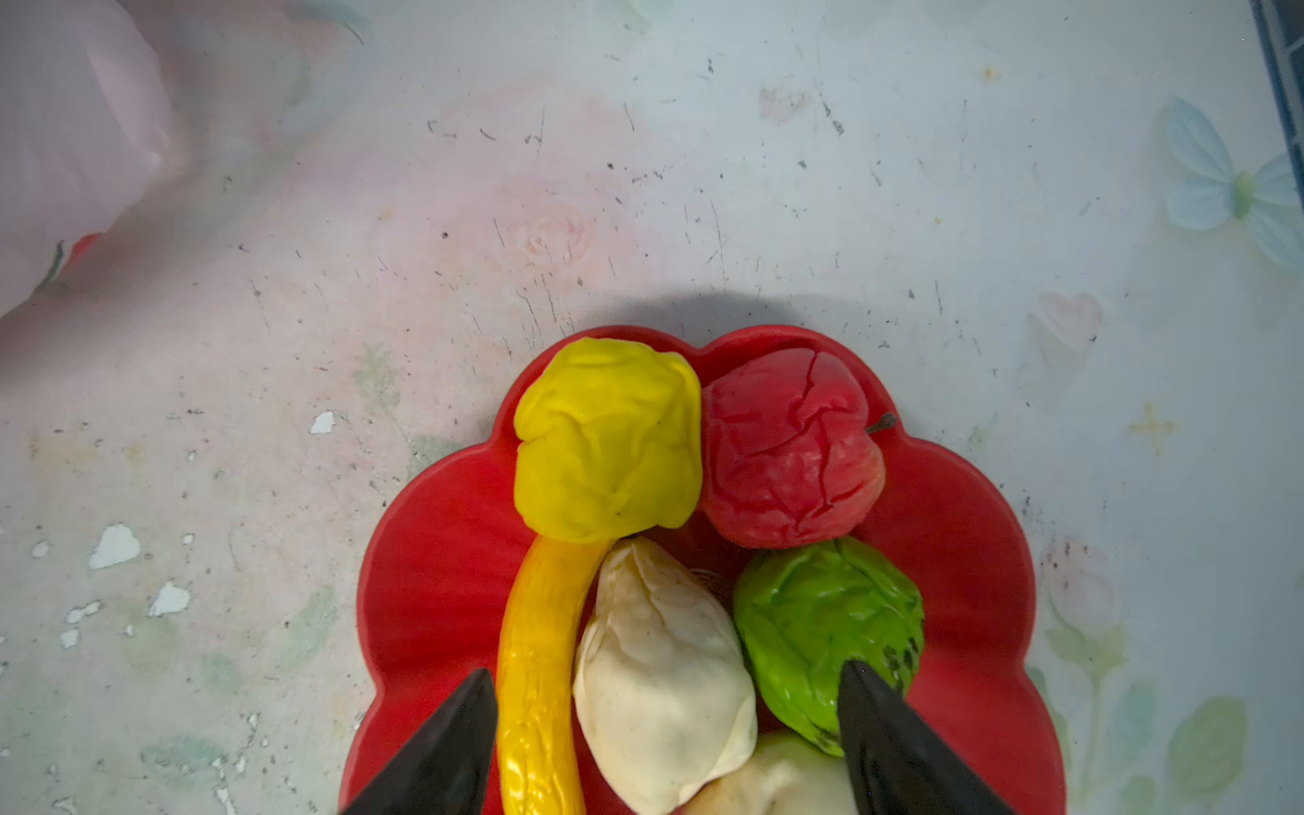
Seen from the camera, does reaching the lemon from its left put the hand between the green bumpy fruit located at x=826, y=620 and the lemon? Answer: no
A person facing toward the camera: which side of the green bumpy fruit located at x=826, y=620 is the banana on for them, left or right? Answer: right
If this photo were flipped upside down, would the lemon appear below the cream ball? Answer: yes
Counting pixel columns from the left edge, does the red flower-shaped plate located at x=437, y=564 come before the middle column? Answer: yes
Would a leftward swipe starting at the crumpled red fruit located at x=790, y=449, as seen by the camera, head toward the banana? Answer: yes
